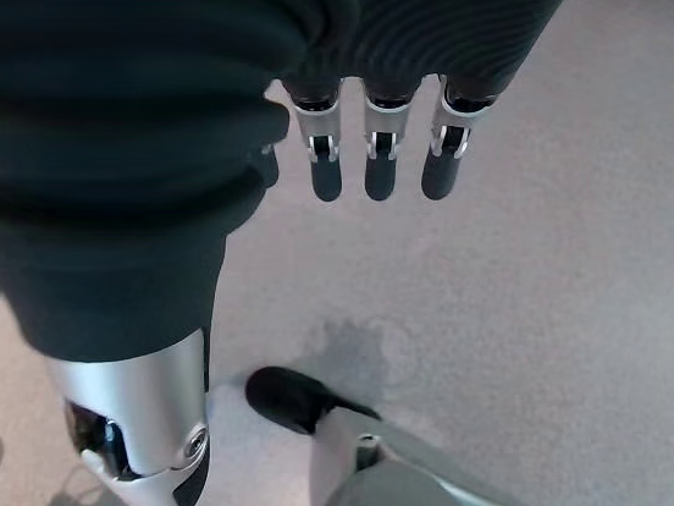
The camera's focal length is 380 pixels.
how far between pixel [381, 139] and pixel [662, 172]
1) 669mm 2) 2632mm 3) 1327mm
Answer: 1
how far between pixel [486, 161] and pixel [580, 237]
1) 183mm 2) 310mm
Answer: 1
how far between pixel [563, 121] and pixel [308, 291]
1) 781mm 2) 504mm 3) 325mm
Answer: 2
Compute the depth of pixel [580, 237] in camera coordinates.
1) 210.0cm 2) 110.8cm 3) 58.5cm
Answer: 3
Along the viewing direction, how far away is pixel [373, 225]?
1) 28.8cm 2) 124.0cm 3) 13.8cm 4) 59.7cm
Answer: 4
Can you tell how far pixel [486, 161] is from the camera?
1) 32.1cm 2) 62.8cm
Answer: 2
